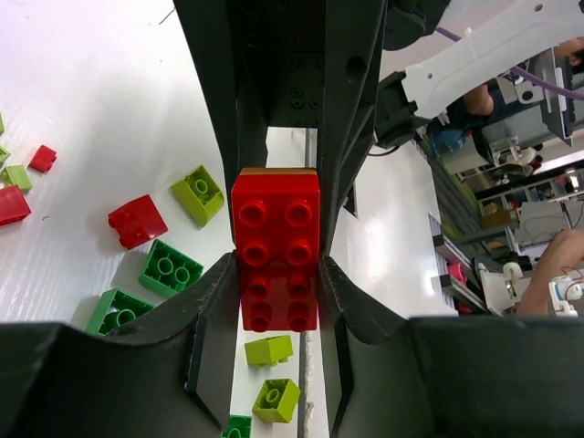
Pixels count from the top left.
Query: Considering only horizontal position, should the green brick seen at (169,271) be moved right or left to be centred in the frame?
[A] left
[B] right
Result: B
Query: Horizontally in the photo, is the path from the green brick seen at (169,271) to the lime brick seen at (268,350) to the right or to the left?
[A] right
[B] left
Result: A
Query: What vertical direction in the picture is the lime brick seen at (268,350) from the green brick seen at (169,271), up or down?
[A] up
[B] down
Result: B
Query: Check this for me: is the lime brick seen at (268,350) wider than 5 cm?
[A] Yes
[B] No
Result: B
